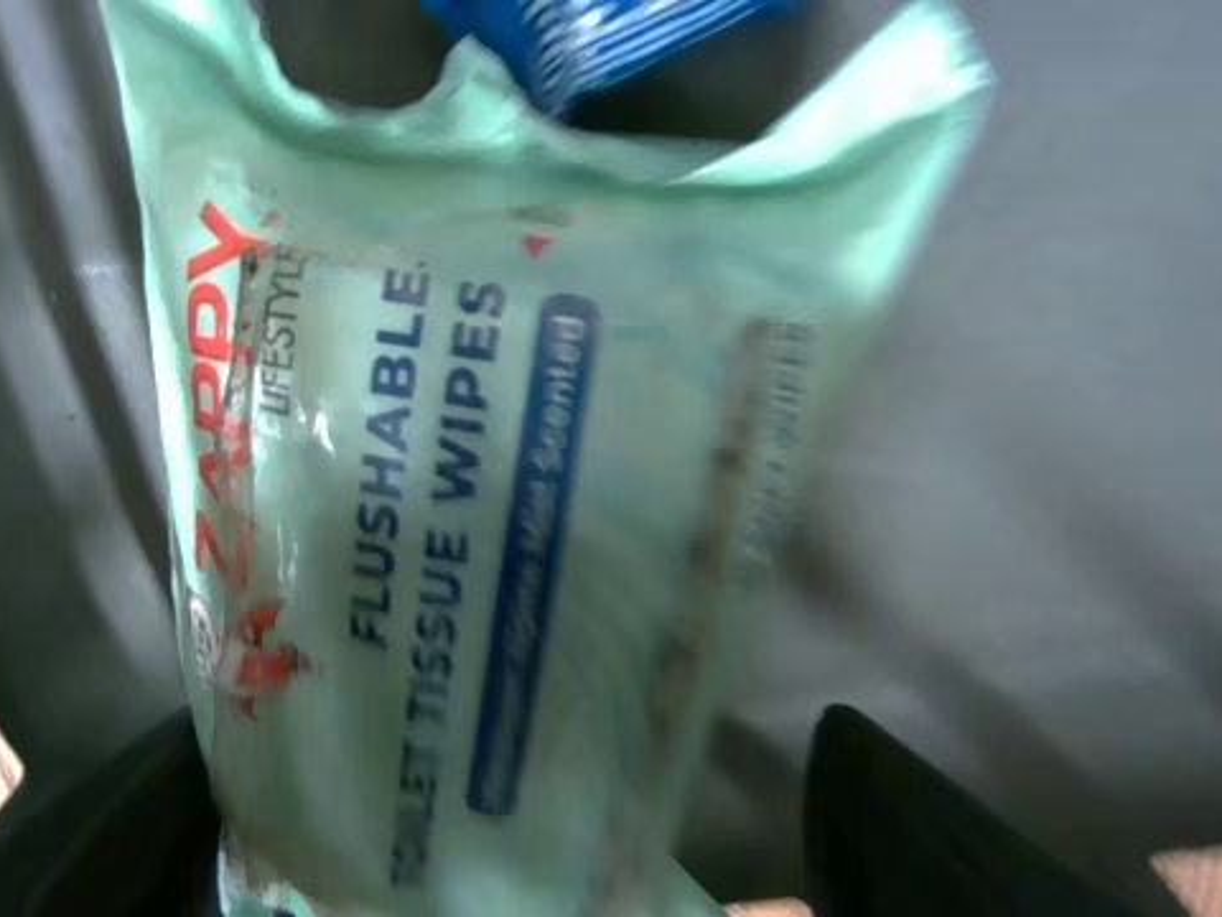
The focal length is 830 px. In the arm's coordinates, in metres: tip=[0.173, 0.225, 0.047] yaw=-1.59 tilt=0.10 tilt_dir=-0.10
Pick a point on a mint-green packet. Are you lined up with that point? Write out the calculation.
Mint-green packet: pixel (515, 322)
Going straight down, the gripper lands at: (496, 753)
Error right in the picture ≈ 0.001 m
Error up in the picture ≈ 0.052 m
Picture right, in the arm's axes = (cos(yaw), sin(yaw)) = (cos(-1.59), sin(-1.59)) = (-0.019, -1.000)
Picture up, in the arm's axes = (-sin(yaw), cos(yaw)) = (1.000, -0.019)
Move = error right · picture right + error up · picture up = 0.001 · (-0.019, -1.000) + 0.052 · (1.000, -0.019) = (0.052, -0.002) m
New position = tip + move = (0.173, 0.225) + (0.052, -0.002) = (0.225, 0.223) m
Distance to move = √(0.052² + (-0.002)²) = 0.052 m
Lined up (within 0.02 m)? 0.052 ≥ 0.02, so no
